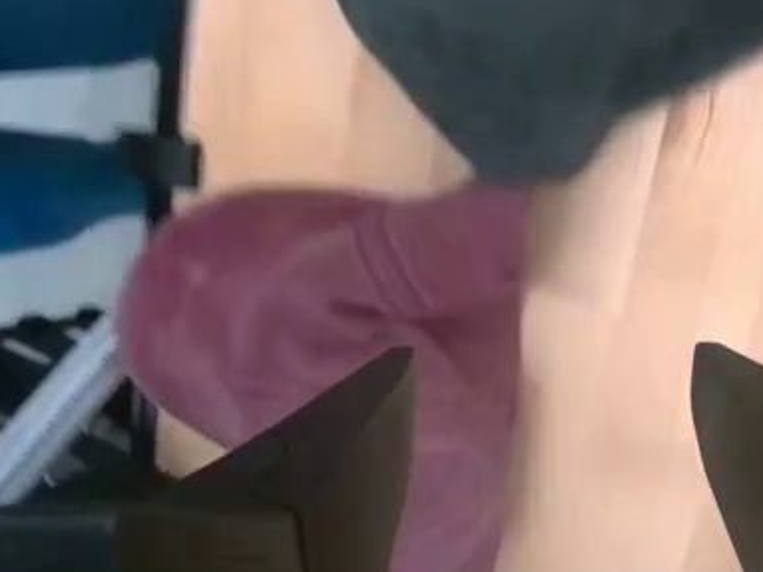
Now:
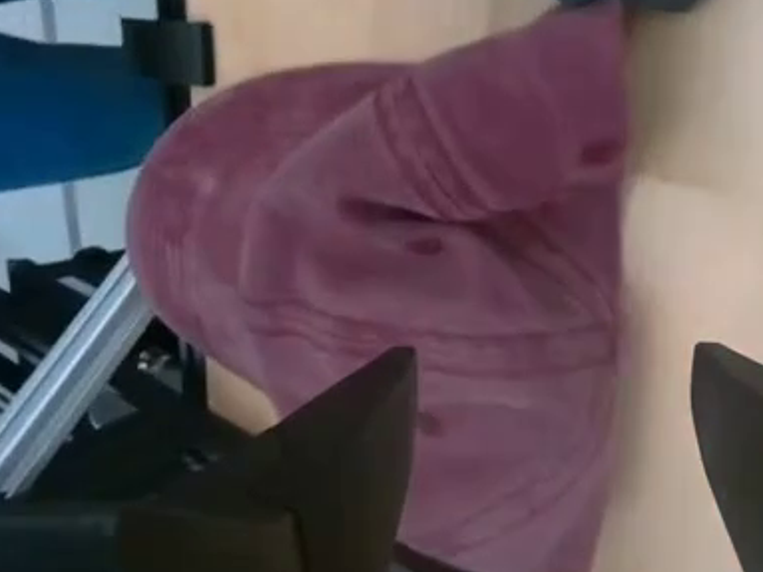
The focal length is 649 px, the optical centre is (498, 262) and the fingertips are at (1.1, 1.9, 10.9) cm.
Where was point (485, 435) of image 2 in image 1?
[420, 473]
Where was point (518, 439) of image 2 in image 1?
[446, 478]
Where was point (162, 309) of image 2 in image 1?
[139, 374]
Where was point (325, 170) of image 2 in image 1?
[314, 275]
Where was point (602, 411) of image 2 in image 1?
[504, 460]
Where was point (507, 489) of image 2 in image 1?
[434, 513]
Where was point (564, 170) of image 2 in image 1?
[484, 286]
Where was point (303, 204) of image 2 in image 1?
[292, 298]
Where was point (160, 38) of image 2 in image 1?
[154, 149]
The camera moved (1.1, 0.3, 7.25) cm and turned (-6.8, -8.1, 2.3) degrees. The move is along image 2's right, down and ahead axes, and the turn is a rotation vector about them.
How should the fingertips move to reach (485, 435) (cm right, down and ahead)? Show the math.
Same point in image 1: (420, 473)
Lens distortion: small
With the camera's turn undone = (420, 473) rotated by (6.8, 8.1, -2.3) degrees = (520, 391)
Disparity in y = 391 − 435 = -44 px
Pixels from centre = 391 − 262 = 129 px
Depth = (focal length × move down − pixels from centre × move ahead) / disparity = (649 × 0.3 − 129 × 7.25) / (-44) = (194.7 − 935.25) / (-44) = -740.55 / (-44) = 16.8 cm
Right of the camera = (x − centre x) × depth / focal length = (485 − 498) × 16.8 / 649 = -0.3 cm
Down from the camera = (y − centre y) × depth / focal length = (435 − 262) × 16.8 / 649 = 4.5 cm
Offset = (right, down, depth) − fingertips = (-0.3, 4.5, 16.8) − (1.1, 1.9, 10.9) = (-1.4, 2.6, 5.9) cm
Would the fingertips close on that exact spot? no
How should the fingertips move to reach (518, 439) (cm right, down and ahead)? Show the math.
Same point in image 1: (446, 478)
Lens distortion: small
With the camera's turn undone = (446, 478) rotated by (6.8, 8.1, -2.3) degrees = (545, 395)
Disparity in y = 395 − 439 = -44 px
Pixels from centre = 395 − 262 = 133 px
Depth = (focal length × move down − pixels from centre × move ahead) / disparity = (649 × 0.3 − 133 × 7.25) / (-44) = (194.7 − 964.25) / (-44) = -769.55 / (-44) = 17.5 cm
Right of the camera = (x − centre x) × depth / focal length = (518 − 498) × 17.5 / 649 = 0.5 cm
Down from the camera = (y − centre y) × depth / focal length = (439 − 262) × 17.5 / 649 = 4.8 cm
Offset = (right, down, depth) − fingertips = (0.5, 4.8, 17.5) − (1.1, 1.9, 10.9) = (-0.6, 2.9, 6.6) cm
Would the fingertips close on that exact spot? no
